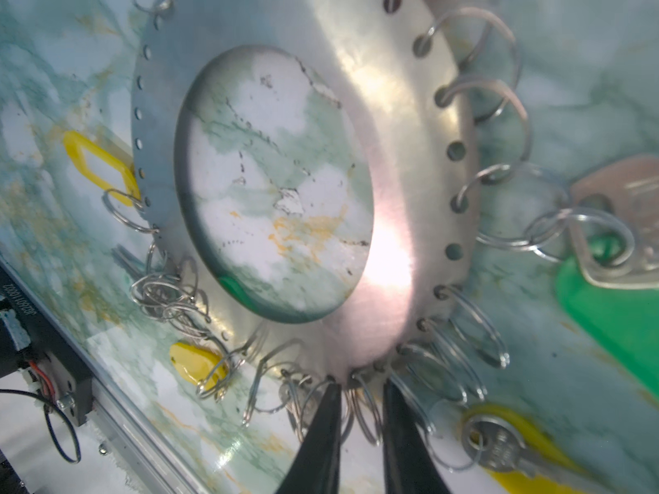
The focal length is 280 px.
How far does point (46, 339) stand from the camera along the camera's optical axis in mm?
260

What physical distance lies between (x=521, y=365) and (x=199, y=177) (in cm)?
12.9

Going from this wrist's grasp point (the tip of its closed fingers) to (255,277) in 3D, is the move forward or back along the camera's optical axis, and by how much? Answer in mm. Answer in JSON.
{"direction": "forward", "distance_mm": 23}

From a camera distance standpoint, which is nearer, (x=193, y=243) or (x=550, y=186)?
(x=550, y=186)

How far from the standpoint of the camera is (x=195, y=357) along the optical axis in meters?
0.154

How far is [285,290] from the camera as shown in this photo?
4.35 inches

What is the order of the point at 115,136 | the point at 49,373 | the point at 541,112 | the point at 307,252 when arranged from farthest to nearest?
the point at 49,373 → the point at 115,136 → the point at 307,252 → the point at 541,112

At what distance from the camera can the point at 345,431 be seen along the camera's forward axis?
0.369ft

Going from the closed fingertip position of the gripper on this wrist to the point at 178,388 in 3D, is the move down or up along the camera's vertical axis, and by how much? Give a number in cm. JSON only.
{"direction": "down", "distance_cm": 3.2}

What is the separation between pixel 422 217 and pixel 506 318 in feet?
0.111

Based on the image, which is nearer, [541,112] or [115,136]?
[541,112]

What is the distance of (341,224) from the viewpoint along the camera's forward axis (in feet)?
0.293

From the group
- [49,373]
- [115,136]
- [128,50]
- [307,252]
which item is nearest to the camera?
[307,252]

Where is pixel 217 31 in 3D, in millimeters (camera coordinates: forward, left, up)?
(88, 34, 63)

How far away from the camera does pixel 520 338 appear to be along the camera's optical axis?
2.72 inches

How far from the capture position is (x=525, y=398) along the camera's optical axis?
72mm

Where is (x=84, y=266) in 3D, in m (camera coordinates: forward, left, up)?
(0.203, 0.160, -0.012)

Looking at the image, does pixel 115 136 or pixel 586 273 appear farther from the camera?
pixel 115 136

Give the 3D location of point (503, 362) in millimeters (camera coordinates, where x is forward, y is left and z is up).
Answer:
(73, -49, -30)

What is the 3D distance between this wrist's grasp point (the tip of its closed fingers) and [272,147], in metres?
0.085

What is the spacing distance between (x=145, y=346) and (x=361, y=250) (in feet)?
0.557

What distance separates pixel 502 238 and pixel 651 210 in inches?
1.10

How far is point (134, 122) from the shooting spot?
124mm

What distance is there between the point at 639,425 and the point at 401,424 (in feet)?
0.189

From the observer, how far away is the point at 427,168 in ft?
0.217

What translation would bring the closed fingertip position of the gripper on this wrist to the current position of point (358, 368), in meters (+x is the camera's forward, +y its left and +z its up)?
(0.003, 0.000, 0.008)

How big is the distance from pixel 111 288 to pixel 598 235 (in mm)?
239
